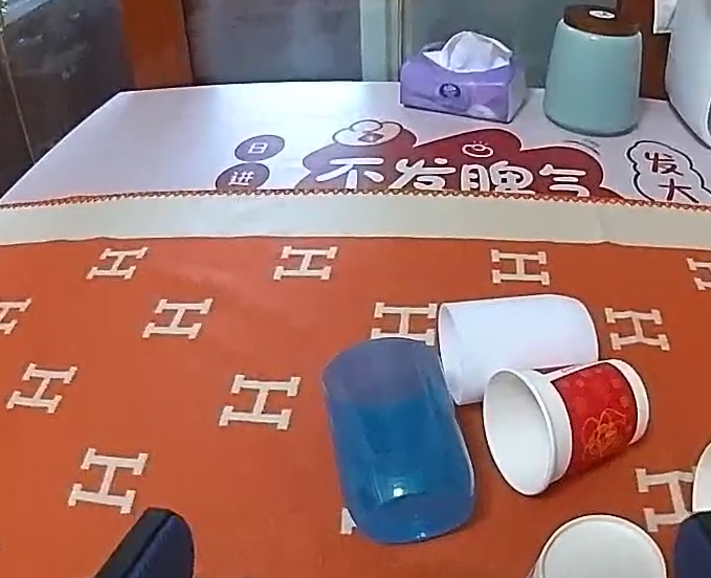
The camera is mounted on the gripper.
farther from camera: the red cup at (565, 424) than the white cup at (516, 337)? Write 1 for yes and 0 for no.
0

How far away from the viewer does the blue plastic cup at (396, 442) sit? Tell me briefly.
I'd say 328 millimeters.

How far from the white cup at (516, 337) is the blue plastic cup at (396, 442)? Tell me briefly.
Close to 108 millimeters.

